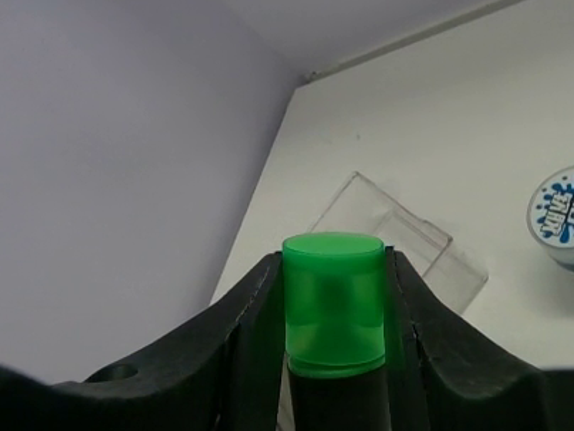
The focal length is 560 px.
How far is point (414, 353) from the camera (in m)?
0.083
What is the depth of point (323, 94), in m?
0.805
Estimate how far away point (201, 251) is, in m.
0.744
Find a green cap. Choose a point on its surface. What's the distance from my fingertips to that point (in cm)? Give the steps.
Where the fingertips would meet: pixel (335, 269), depth ≈ 14.9 cm
Green cap: pixel (334, 278), depth ≈ 13.6 cm
Ahead = object depth − fingertip depth = 13.6 − 14.9 = -1.3 cm
Right of the fingertips ≈ 0.0 cm
Down from the fingertips ≈ 0.0 cm
Distance = √(ahead² + right² + down²) = √((-1.3)² + 0.0² + 0.0²) = 1.3 cm
